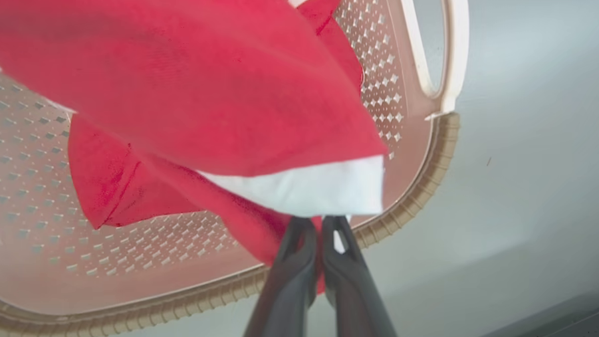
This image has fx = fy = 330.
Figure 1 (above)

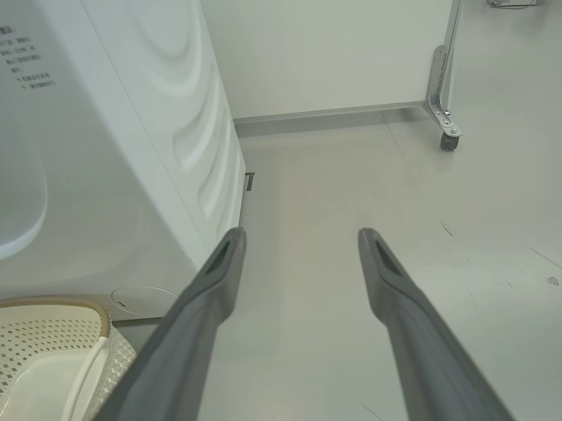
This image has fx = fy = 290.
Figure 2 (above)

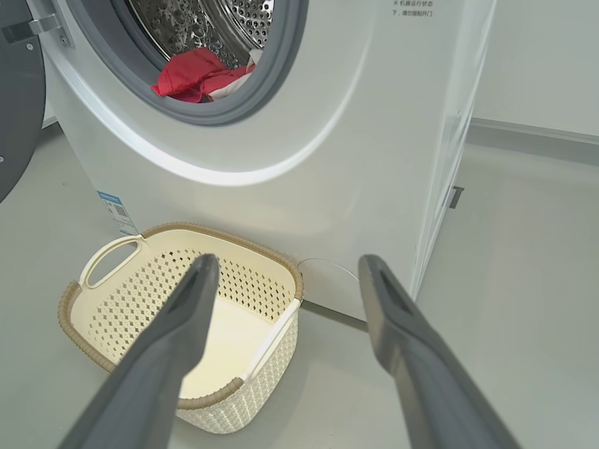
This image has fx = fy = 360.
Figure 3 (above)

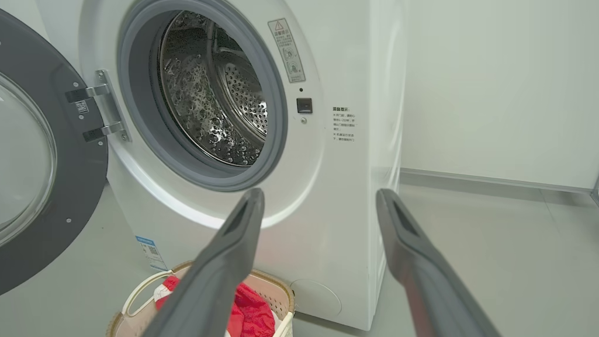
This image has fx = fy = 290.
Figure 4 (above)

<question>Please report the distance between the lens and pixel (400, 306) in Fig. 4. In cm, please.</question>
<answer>61.7</answer>
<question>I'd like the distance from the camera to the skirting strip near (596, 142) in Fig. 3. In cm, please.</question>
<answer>81.2</answer>
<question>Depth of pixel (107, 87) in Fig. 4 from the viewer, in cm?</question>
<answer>52.3</answer>
